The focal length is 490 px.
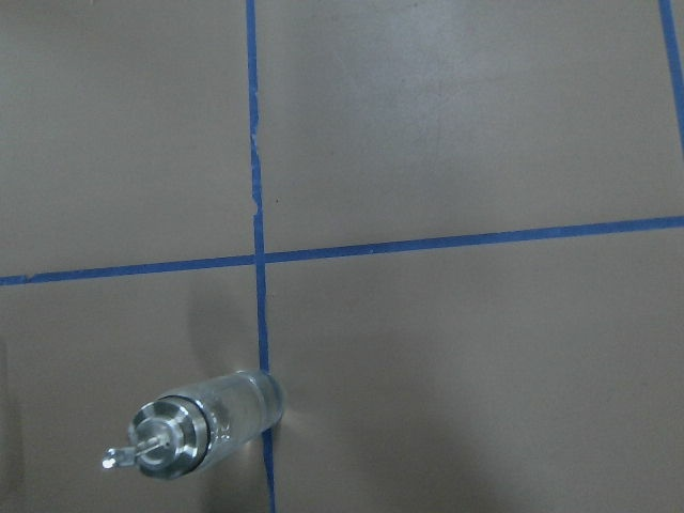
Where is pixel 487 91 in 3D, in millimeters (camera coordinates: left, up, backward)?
(-139, 157, -475)

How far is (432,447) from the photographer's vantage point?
449mm

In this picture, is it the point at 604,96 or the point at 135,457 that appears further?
the point at 604,96

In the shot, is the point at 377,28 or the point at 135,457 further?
the point at 377,28

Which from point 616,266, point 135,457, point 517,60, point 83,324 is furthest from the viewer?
point 83,324

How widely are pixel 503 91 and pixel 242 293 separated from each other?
322mm

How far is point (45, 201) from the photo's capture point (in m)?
0.545

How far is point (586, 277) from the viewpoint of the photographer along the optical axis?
0.443 metres

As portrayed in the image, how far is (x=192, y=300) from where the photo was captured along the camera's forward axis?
503 mm

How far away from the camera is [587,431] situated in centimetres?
42.9

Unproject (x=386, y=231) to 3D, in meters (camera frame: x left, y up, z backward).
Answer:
(-0.042, 0.023, -0.477)

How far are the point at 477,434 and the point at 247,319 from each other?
241mm

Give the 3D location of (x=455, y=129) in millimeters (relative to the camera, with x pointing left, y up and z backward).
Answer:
(-108, 120, -476)

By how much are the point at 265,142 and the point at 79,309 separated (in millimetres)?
265

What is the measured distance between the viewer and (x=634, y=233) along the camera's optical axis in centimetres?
44.0

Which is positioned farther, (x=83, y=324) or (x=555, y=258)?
(x=83, y=324)

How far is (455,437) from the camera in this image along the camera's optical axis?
1.465 feet

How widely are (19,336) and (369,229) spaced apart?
39.5 centimetres

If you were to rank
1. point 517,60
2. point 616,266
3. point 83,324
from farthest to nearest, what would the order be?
point 83,324
point 517,60
point 616,266

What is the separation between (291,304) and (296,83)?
0.226 metres

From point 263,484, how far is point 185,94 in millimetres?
406

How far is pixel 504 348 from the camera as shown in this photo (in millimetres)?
448

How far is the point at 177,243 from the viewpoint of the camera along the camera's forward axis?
512 mm
